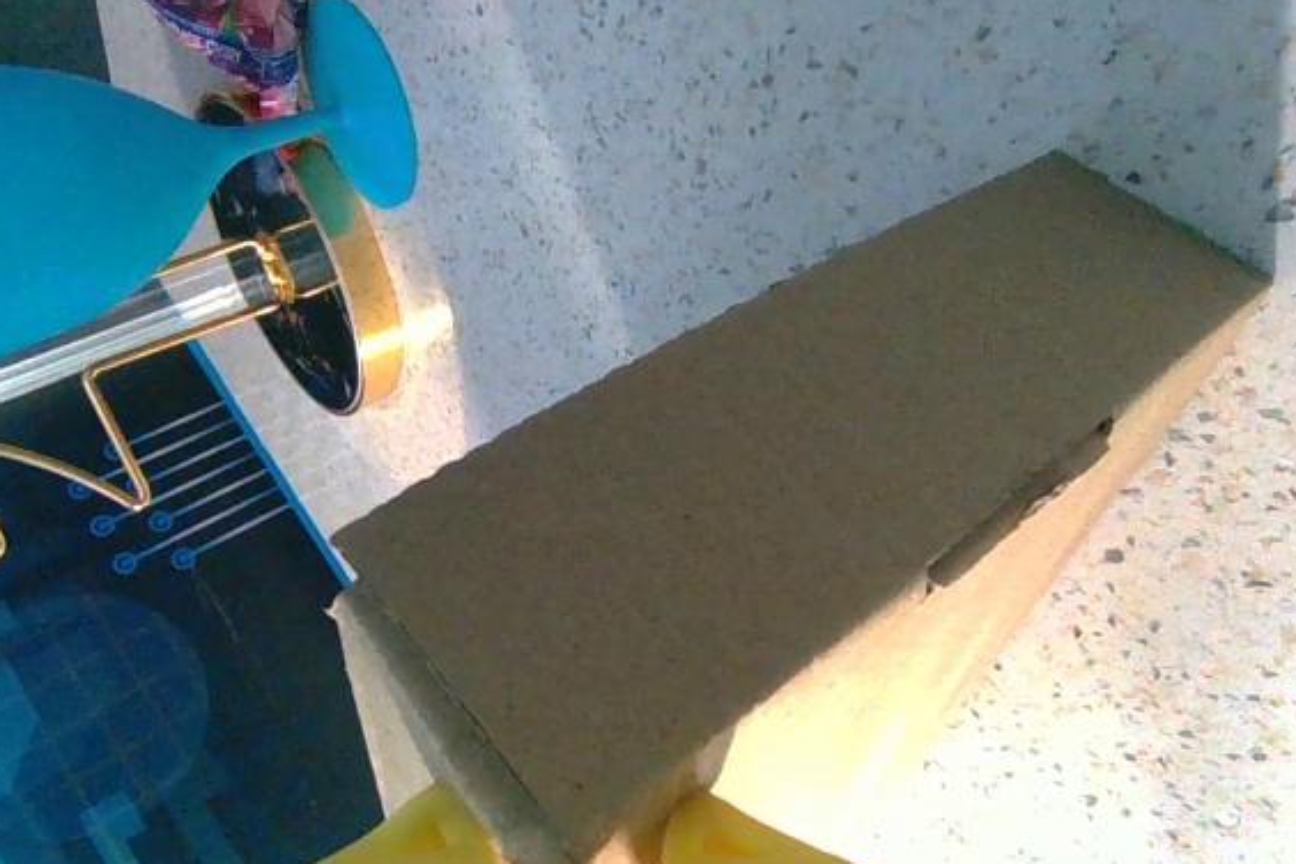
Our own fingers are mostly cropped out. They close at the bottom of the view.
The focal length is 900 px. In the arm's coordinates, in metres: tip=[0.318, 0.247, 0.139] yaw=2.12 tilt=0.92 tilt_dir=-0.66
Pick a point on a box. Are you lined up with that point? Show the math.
Box: pixel (729, 575)
Going straight down, the gripper lands at: (1040, 494)
Gap right in the picture ≈ -0.003 m
Gap up in the picture ≈ 0.024 m, ignoring height (the point only appears below the landing spot because of the viewpoint)
Picture right, in the arm's axes = (cos(yaw), sin(yaw)) = (cos(2.12), sin(2.12)) = (-0.522, 0.853)
Picture up, in the arm's axes = (-sin(yaw), cos(yaw)) = (-0.853, -0.522)
Move = gap right × picture right + gap up × picture up = -0.003 × (-0.522, 0.853) + 0.024 × (-0.853, -0.522) = (-0.019, -0.015) m
Target = tip + move = (0.318, 0.247) + (-0.019, -0.015) = (0.299, 0.232) m
Distance to move = √((-0.019)² + (-0.015)²) = 0.024 m
Lined up (within 0.02 m)? 0.024 ≥ 0.02, so no
